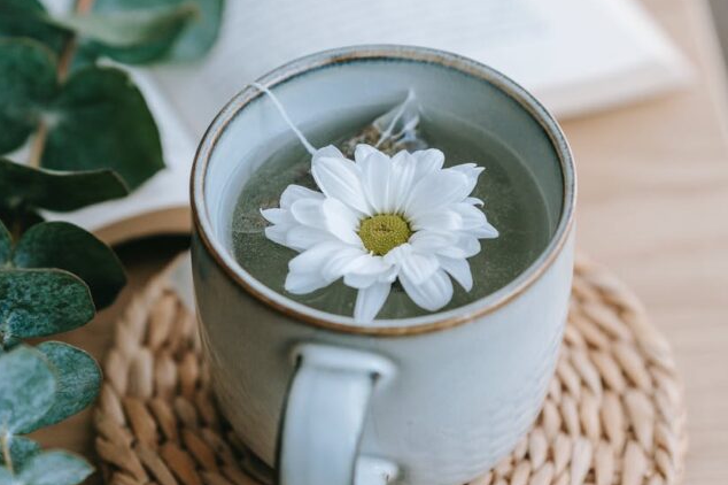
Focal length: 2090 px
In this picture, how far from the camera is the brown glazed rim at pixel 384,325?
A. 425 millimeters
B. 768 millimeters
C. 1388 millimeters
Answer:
A
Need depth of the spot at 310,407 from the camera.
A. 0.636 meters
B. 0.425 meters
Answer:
B
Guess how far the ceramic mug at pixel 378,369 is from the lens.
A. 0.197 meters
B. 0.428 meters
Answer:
B
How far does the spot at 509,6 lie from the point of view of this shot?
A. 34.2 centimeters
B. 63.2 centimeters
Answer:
B
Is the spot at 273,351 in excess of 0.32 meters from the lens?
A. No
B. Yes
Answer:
B
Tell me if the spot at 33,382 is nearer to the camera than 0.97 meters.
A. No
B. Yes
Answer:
B
